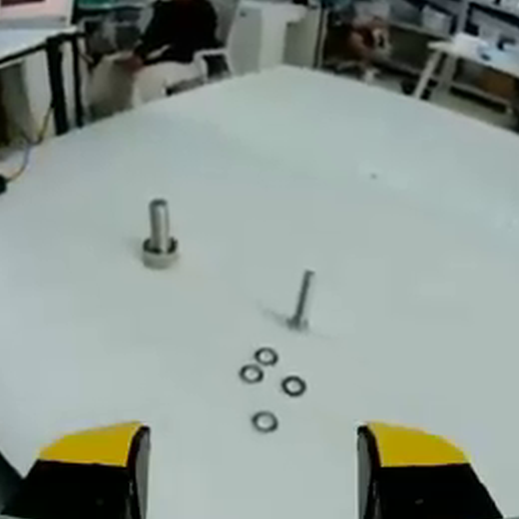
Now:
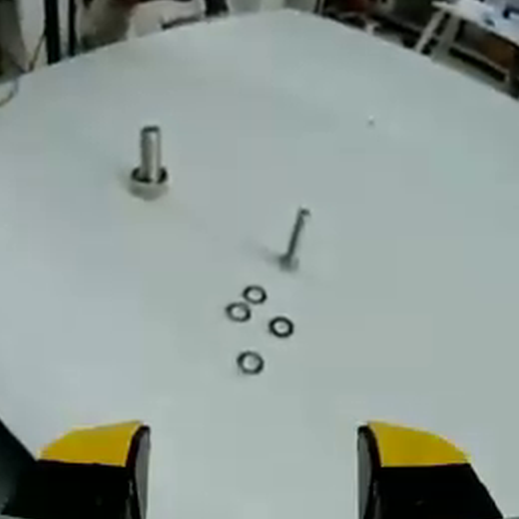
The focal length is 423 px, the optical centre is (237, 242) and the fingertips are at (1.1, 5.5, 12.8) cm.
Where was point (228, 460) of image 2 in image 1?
[243, 512]
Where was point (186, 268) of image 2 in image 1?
[199, 334]
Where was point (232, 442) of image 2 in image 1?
[247, 495]
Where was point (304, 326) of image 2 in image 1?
[316, 383]
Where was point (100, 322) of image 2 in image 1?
[118, 388]
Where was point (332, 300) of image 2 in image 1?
[344, 356]
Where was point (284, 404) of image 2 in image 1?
[296, 457]
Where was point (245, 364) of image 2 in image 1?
[259, 423]
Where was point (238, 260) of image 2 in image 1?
[248, 324]
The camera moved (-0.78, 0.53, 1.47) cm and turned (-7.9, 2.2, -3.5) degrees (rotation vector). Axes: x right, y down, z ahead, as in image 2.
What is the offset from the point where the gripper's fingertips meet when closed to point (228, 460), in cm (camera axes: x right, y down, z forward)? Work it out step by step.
In image 1: (243, 512)
Lens distortion: too large to triangulate
Estimated depth ≈ 23.1 cm
Right of the camera ≈ -0.5 cm
Down from the camera ≈ 13.1 cm
Offset = (right, down, depth) - fingertips = (-0.5, 13.1, 23.1) - (1.1, 5.5, 12.8) = (-1.6, 7.6, 10.3) cm
If I closed now, would that point be between the fingertips? no
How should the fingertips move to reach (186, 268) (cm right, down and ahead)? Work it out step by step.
In image 1: (199, 334)
Lens distortion: small
Without the rotation = (199, 334) rotated by (7.9, -2.2, 3.5) degrees = (180, 272)
Disparity in x = 180 - 186 = -6 px, too small to triangulate
Estimated depth ≈ 33.9 cm
Right of the camera = (x - centre x) * depth / focal length = (186 - 237) * 33.9 / 423 = -4.1 cm
Down from the camera = (y - centre y) * depth / focal length = (268 - 242) * 33.9 / 423 = 2.1 cm
Offset = (right, down, depth) - fingertips = (-4.1, 2.1, 33.9) - (1.1, 5.5, 12.8) = (-5.2, -3.4, 21.1) cm
If I closed now, would that point be between the fingertips? no
